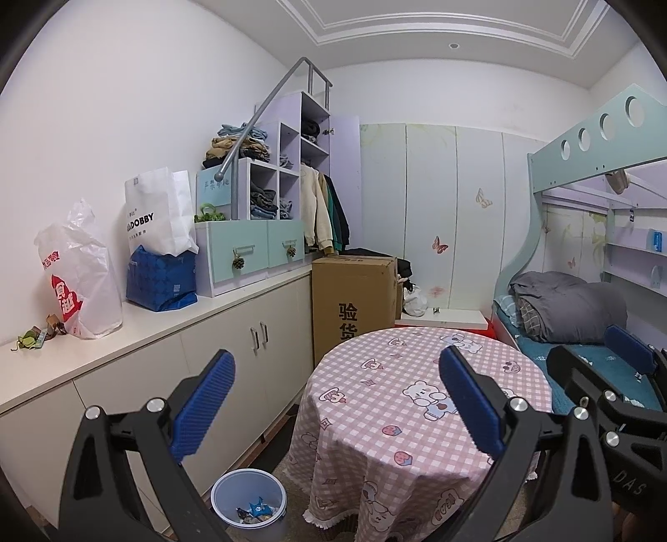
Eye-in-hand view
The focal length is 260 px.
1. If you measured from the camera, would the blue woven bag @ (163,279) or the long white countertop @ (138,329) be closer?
The closer one is the long white countertop.
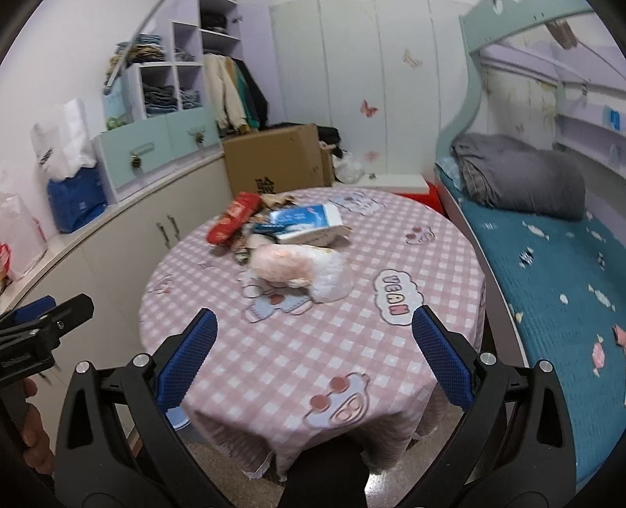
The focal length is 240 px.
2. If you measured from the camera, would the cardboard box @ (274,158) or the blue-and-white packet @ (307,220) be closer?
The closer one is the blue-and-white packet.
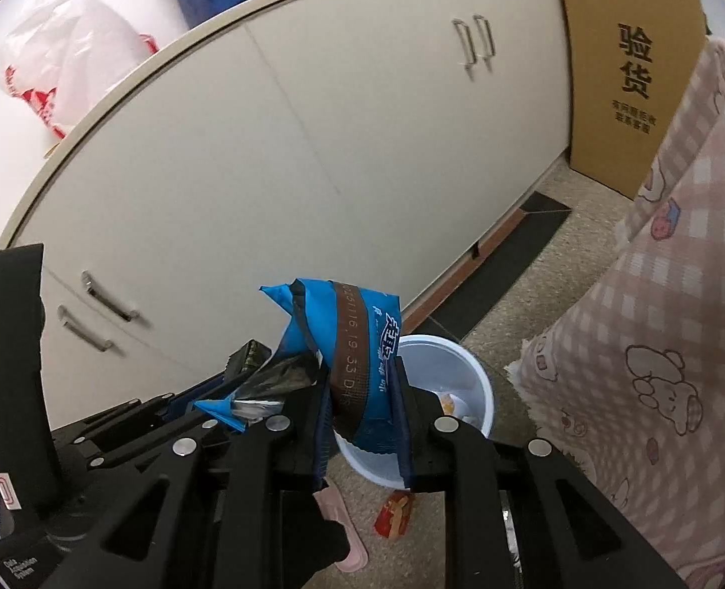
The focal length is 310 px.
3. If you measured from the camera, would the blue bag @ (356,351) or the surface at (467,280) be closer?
The closer one is the blue bag @ (356,351).
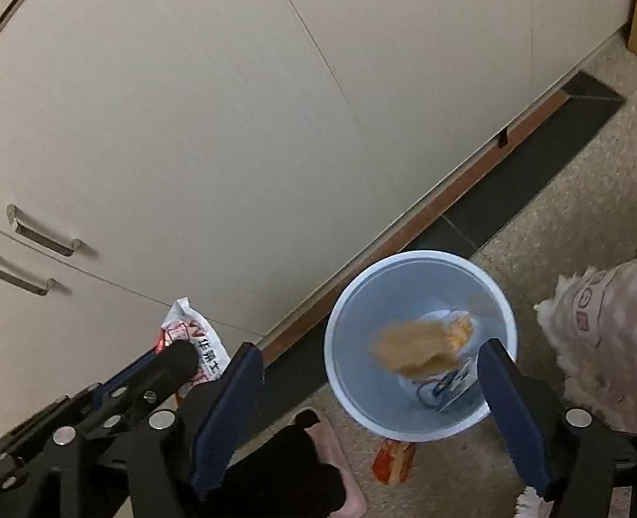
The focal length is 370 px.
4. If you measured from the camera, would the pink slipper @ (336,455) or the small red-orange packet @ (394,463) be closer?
The closer one is the small red-orange packet.
